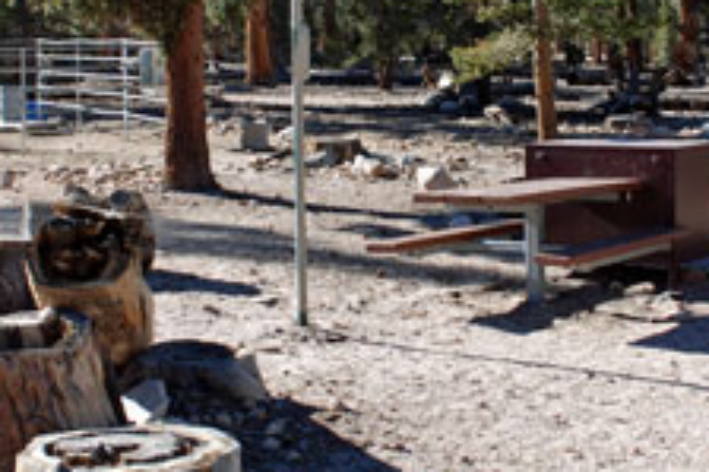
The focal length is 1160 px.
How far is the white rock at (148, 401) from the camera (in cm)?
482.8
